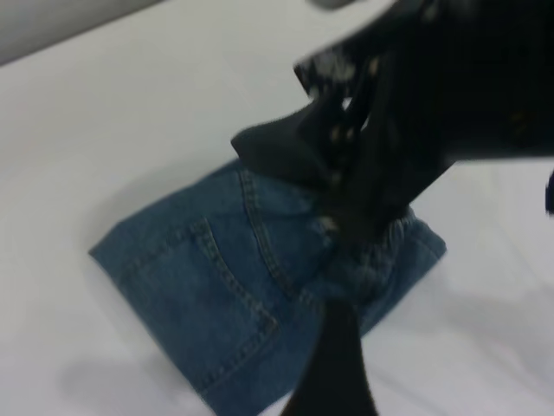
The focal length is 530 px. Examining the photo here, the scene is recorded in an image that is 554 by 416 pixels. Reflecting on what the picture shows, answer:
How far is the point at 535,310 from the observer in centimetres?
42.0

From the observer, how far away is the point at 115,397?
349mm

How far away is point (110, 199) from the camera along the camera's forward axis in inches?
15.32

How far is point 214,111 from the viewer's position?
426mm

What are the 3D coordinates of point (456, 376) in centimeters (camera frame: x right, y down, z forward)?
(12.7, 12.0, 39.3)

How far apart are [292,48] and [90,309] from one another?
0.877ft

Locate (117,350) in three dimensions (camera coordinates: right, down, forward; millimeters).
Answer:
(-111, 92, 359)

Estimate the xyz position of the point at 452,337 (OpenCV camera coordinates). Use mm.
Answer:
(127, 93, 402)

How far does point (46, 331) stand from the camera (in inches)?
13.91

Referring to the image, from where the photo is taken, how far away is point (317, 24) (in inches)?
18.63

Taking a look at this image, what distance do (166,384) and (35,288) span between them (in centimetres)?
10.9

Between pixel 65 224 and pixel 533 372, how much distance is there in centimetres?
36.2

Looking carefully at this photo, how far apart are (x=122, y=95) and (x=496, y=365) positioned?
1.156 feet

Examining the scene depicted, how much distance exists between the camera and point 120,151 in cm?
40.2

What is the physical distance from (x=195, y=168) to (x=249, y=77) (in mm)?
94

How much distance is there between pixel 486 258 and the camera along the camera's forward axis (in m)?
0.427

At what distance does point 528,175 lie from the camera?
46.0 cm

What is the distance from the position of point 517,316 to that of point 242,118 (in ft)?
0.874
